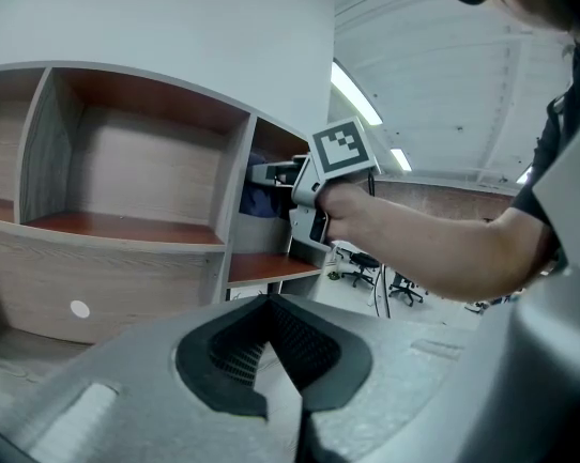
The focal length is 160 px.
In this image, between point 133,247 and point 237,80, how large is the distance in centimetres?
41.2

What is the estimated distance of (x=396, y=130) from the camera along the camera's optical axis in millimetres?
2521

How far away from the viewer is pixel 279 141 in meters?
0.300

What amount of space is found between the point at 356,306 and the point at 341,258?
5.187ft

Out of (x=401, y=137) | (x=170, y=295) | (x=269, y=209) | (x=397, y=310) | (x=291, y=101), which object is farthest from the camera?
(x=401, y=137)

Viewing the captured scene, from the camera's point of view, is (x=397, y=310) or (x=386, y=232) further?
(x=397, y=310)

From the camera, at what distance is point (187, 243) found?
0.196m

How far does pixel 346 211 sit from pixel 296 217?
0.211ft

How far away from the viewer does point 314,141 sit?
172mm

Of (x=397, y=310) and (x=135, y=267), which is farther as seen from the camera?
(x=397, y=310)

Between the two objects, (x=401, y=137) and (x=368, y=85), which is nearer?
(x=368, y=85)

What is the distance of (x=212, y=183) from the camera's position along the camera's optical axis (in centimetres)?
30.9

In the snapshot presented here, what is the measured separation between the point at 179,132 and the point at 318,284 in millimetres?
481

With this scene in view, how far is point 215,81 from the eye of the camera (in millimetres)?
249

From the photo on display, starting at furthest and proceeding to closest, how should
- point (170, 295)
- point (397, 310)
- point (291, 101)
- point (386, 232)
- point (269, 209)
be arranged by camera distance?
point (397, 310) → point (291, 101) → point (170, 295) → point (269, 209) → point (386, 232)

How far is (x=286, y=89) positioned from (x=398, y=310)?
315.3cm

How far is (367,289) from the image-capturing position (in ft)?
9.130

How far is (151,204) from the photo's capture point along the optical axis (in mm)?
241

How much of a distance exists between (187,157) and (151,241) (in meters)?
0.192

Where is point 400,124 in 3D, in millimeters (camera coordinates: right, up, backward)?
(2041, 1843, -2272)

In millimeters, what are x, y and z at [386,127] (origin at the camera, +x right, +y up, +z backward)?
(1896, 1910, -2512)

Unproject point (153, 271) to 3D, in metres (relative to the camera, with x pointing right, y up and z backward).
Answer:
(-0.285, -0.092, -0.272)

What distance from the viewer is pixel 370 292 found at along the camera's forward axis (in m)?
2.681
